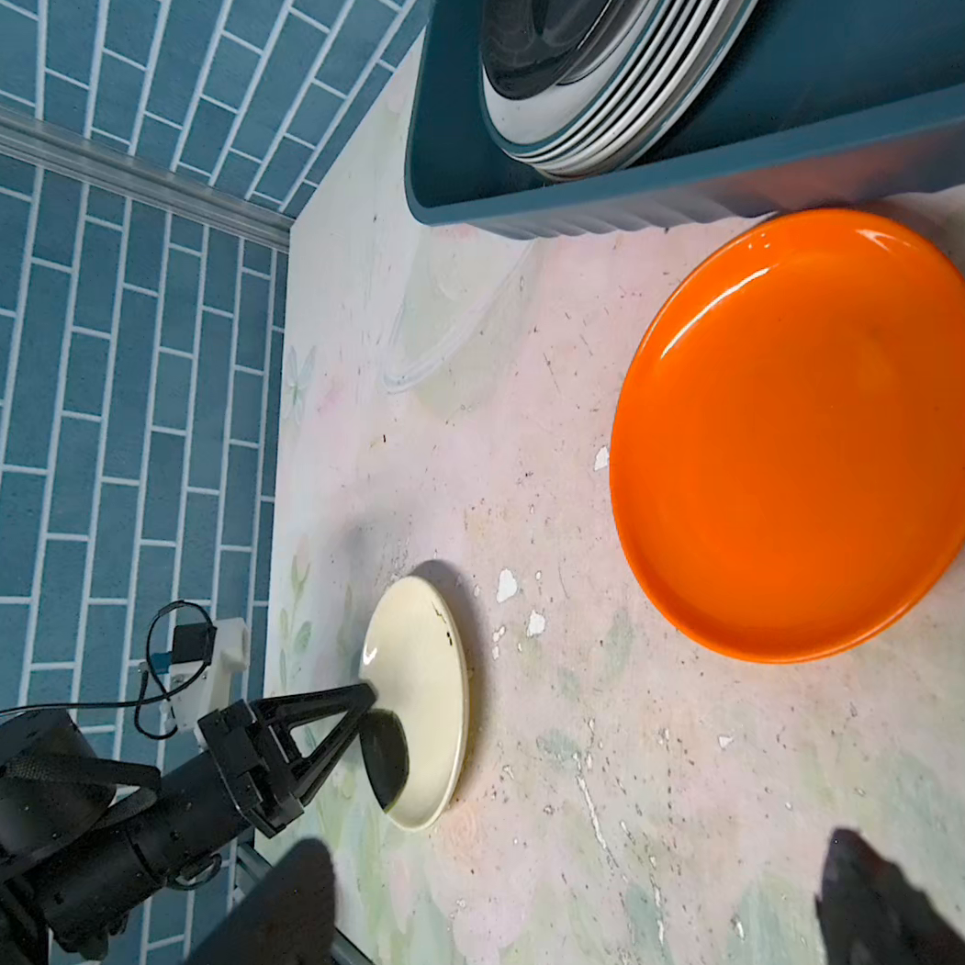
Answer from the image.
- Which side of the fingers is the orange plate located at [804, 430] on, and how far over, in cm? Roughly is fine. Number only. Use signs: + is right.
= +9
- How far would the fingers have to move in a straight line to touch the dark teal plastic bin located at [939, 62], in cm? Roughly is fine. Number only.
= 25
- Distance the end effector must still advance to draw even with the orange plate located at [804, 430], in cm? Roughly is fine. Number only.
= 15
